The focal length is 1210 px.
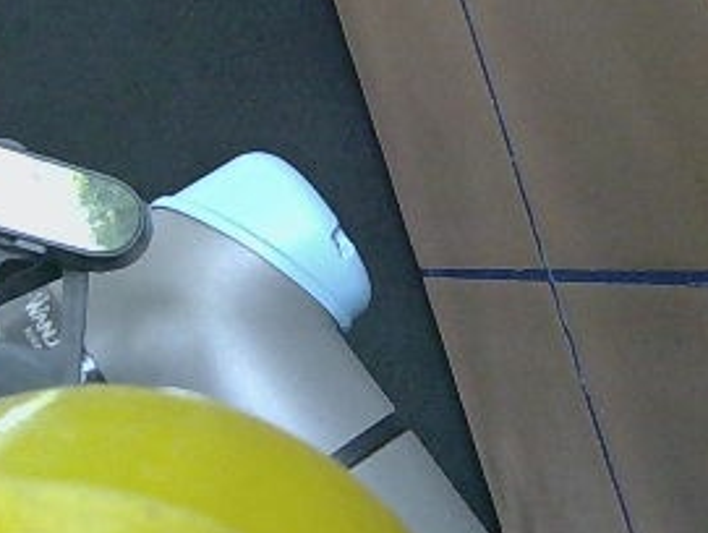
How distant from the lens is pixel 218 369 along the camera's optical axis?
447mm

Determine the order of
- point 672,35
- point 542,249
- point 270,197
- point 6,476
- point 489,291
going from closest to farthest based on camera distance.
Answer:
point 6,476, point 270,197, point 672,35, point 542,249, point 489,291

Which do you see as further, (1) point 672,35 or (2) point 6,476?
(1) point 672,35

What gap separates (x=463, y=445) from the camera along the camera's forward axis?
1372mm

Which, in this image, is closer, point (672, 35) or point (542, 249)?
point (672, 35)

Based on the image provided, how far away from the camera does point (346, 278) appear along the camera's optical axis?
0.493 meters

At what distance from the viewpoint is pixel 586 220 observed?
33.67 inches

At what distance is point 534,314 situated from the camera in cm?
103.1

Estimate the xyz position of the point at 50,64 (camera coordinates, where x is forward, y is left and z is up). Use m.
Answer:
(1.292, 0.328, 0.219)

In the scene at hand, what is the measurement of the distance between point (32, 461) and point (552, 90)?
0.765 metres

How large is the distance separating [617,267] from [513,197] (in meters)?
0.173

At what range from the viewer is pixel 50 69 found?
1292 mm

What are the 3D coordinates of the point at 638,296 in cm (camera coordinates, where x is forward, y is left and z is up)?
(81.5, -19.1, -2.0)

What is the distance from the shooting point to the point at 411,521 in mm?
457

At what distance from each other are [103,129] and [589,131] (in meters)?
0.659

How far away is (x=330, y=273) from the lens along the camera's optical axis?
48.4cm

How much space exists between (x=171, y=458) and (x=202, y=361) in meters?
0.337

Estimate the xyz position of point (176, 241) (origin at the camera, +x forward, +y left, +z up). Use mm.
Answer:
(460, 68, 10)

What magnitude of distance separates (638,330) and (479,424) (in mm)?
501

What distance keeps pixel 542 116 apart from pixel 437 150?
0.277 m

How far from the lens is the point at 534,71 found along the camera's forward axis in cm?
86.0

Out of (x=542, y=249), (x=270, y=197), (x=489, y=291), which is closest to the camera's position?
(x=270, y=197)
